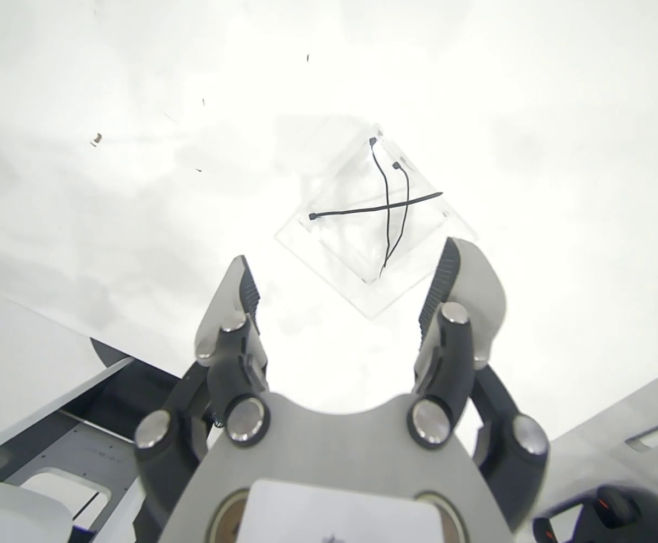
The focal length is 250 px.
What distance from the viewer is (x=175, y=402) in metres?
0.081

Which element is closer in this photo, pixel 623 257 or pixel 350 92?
pixel 350 92

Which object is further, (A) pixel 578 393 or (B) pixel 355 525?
(A) pixel 578 393

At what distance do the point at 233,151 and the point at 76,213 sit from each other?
0.152 metres

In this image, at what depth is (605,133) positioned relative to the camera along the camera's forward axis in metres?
0.136

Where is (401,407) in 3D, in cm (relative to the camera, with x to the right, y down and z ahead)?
(1.8, 3.3, 6.3)

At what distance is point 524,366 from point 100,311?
418mm

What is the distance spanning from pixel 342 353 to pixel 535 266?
0.186 meters

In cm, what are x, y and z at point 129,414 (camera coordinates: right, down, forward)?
(-44.8, 31.5, 61.5)

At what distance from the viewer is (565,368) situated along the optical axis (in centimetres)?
22.8

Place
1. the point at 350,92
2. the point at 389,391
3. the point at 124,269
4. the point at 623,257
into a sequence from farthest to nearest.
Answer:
the point at 389,391 > the point at 124,269 > the point at 623,257 > the point at 350,92

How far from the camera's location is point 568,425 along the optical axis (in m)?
0.261

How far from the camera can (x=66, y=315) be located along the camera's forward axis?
0.270 meters

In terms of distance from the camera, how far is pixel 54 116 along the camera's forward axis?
17.8 cm

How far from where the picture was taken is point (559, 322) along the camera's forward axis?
20.6 centimetres

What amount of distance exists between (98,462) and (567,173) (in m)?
0.828

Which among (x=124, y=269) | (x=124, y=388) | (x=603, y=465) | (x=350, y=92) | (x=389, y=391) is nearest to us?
(x=350, y=92)

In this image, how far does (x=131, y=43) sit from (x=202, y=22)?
0.166ft

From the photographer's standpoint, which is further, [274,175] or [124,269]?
[124,269]

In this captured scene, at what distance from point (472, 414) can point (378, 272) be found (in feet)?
0.659

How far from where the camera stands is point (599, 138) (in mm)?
138

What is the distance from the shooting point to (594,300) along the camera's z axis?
0.631 ft

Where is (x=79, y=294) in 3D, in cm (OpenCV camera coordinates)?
(-24.2, 1.9, 25.5)
